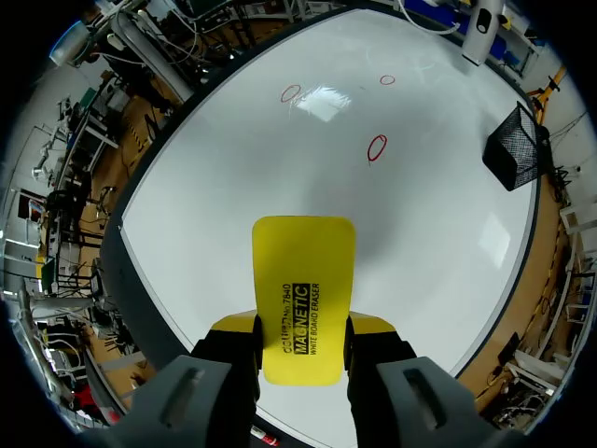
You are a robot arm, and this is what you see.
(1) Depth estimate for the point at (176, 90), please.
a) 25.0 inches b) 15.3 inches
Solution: a
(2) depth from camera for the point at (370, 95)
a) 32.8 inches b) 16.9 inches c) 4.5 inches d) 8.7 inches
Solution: d
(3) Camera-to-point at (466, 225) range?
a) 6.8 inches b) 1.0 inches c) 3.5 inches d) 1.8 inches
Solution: a
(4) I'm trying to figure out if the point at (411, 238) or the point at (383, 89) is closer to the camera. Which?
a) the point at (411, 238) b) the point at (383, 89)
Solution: a
